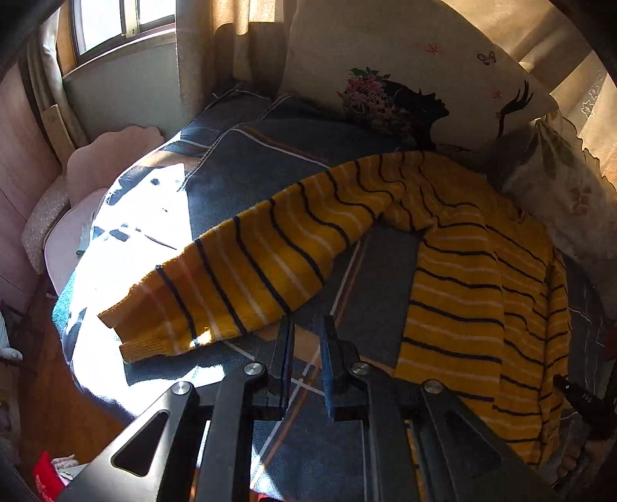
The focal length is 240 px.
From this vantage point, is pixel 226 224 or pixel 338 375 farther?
pixel 226 224

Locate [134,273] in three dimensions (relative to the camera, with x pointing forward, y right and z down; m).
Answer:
(0.199, -0.183, 0.018)

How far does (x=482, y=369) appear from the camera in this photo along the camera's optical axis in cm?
16.5

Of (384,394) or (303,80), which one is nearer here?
(384,394)

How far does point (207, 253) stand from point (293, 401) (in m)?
0.151

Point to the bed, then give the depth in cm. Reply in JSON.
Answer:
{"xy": [370, 278], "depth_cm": 23.2}

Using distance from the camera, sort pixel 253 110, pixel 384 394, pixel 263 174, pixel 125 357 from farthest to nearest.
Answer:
pixel 253 110 > pixel 263 174 > pixel 125 357 > pixel 384 394

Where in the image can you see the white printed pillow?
[408,62]

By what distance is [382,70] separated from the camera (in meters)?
0.221

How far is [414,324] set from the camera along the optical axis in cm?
21.2

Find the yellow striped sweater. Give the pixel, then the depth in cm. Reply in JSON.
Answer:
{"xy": [474, 293], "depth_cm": 21.4}

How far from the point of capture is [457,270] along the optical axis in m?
0.235

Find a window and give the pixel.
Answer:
(115, 23)

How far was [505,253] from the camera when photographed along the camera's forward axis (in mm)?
259

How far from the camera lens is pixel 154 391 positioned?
151 millimetres

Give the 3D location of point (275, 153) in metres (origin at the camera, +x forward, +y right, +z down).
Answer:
(0.292, -0.044, -0.139)

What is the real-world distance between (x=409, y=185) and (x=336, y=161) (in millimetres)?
105

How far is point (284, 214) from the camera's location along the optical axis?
0.245 m

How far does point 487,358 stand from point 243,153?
0.376m

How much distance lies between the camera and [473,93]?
0.189m
